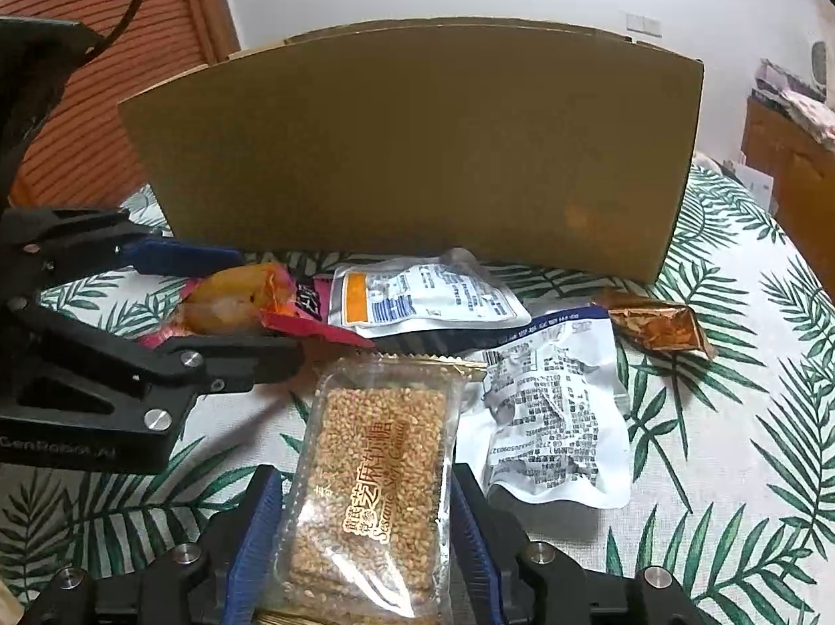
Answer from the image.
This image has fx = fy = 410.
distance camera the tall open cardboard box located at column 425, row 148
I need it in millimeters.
166 millimeters
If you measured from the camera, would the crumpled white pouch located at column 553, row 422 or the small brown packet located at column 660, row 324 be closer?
the crumpled white pouch
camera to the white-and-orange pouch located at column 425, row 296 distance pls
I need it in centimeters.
16.5 centimeters
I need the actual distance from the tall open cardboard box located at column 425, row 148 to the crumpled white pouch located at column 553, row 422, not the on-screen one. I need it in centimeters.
13.0 centimeters
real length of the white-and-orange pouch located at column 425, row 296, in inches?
3.2 inches
